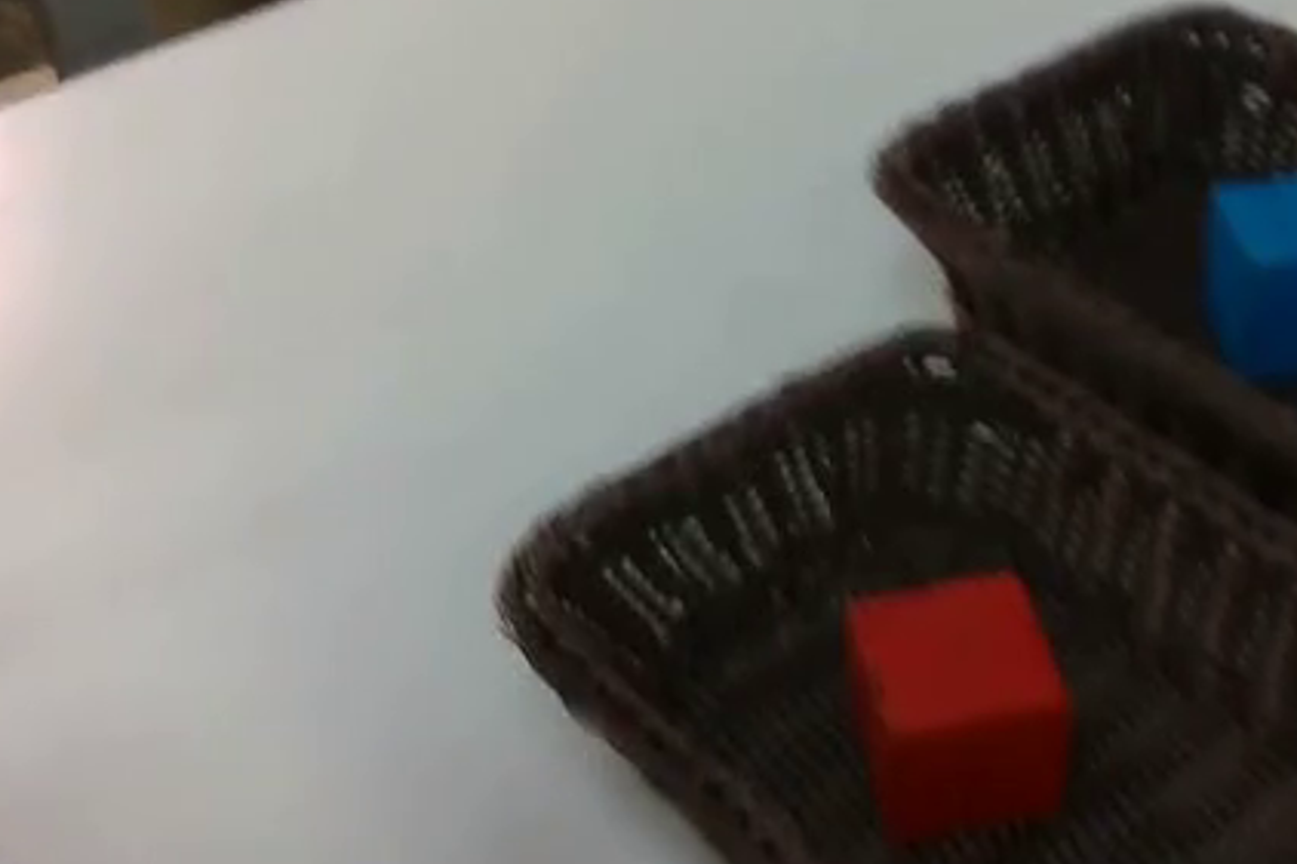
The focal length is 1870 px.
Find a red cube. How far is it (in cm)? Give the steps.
Location: (963, 699)
Edges: (942, 585), (985, 824)
Apparent size = √((985 − 942)² + (824 − 585)²) = 243 px
Actual size ≈ 6.7 cm
Distance = focal length × actual size / apparent size = 1870 × 6.7 / 243 = 51.6 cm
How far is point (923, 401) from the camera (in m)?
0.61
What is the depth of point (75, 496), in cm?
67.1
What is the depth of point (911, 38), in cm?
89.0
